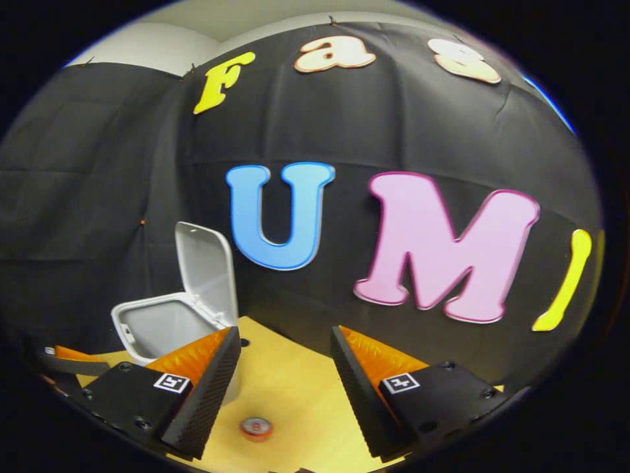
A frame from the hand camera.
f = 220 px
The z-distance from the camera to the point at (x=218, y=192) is 0.680 m.
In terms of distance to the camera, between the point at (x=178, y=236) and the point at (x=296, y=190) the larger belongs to the point at (x=296, y=190).
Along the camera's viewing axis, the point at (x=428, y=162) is 0.365 m out.
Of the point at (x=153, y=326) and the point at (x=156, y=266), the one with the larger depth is the point at (x=156, y=266).
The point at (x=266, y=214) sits 0.585 m from the camera.
